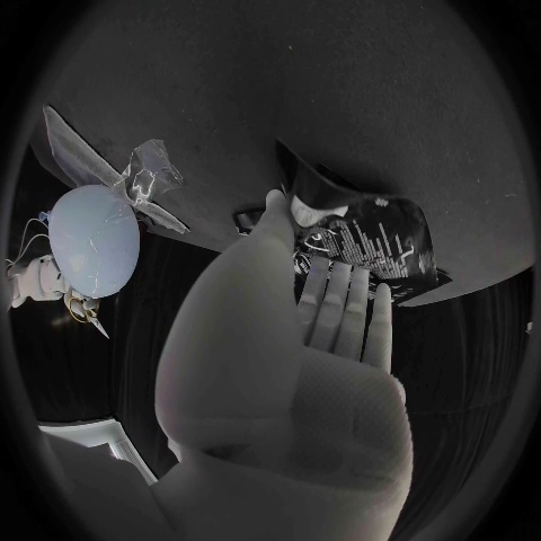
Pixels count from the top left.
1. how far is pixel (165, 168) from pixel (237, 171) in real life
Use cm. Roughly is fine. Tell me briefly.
Around 8 cm, point to point.
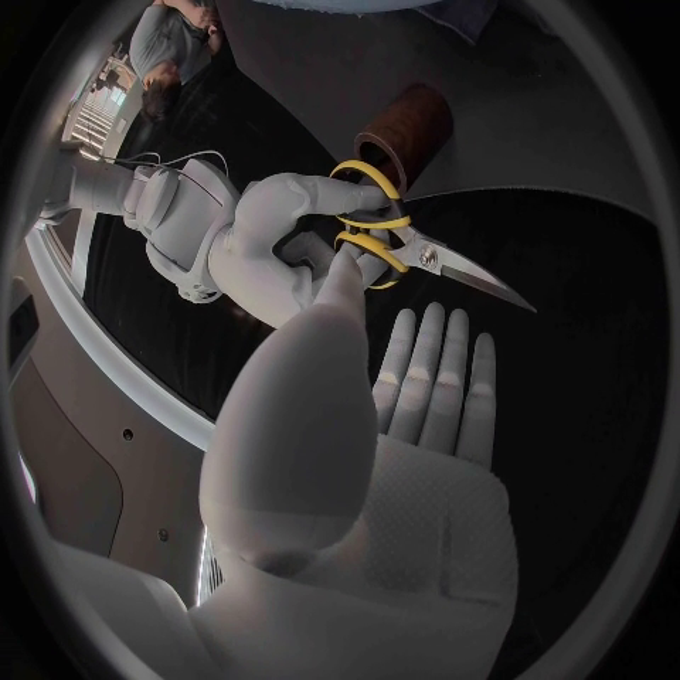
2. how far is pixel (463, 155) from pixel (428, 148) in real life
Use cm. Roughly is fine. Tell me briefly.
Around 6 cm, point to point.
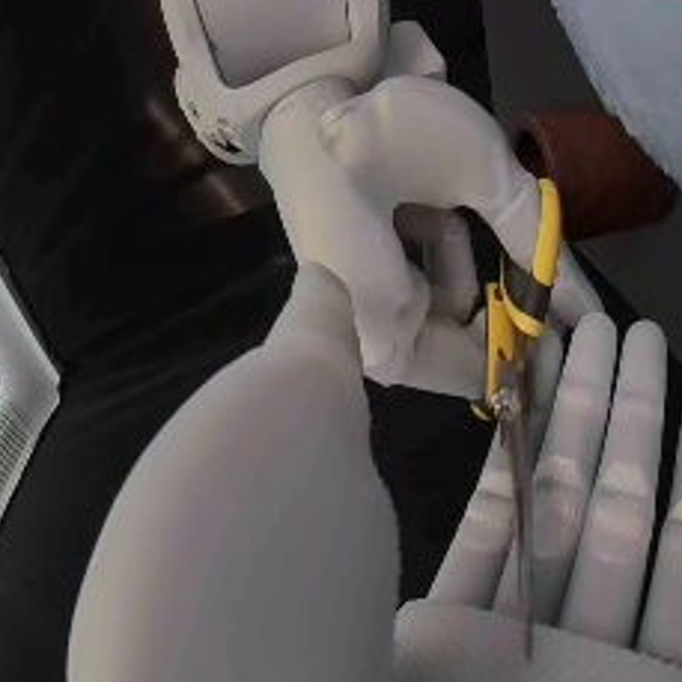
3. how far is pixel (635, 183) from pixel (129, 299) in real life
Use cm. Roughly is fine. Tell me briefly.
Around 131 cm, point to point.
